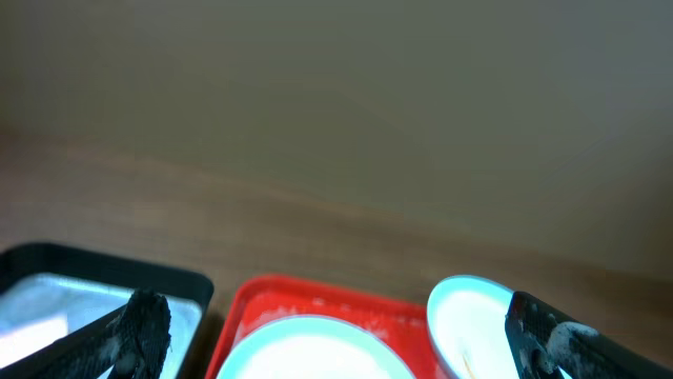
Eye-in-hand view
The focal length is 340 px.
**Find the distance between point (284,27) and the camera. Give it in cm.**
52.4 centimetres, roughly.

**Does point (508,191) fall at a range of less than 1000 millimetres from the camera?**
yes

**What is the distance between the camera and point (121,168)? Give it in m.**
Roughly 0.552 metres.

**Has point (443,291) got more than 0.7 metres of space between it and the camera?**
no

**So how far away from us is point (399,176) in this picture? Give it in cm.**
Close to 64.3 centimetres.

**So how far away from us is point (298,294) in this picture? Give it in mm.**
Somewhere near 405 millimetres.

